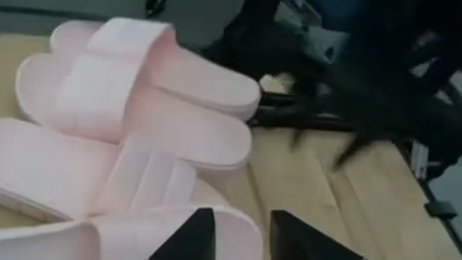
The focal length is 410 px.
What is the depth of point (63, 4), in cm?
221.2
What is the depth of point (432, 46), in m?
0.272
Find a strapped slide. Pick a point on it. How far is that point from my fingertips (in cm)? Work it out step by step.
Where the fingertips would meet: pixel (243, 233), depth ≈ 11.0 cm
Strapped slide: pixel (201, 83), depth ≈ 47.1 cm
Ahead = object depth - fingertip depth = 47.1 - 11.0 = 36.1 cm
Right of the fingertips ≈ -1.5 cm
Down from the fingertips ≈ -11.1 cm
Straight-line distance = sqrt(ahead^2 + right^2 + down^2) = sqrt(36.1^2 + (-1.5)^2 + (-11.1)^2) = 37.8 cm
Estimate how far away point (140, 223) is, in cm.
30.2
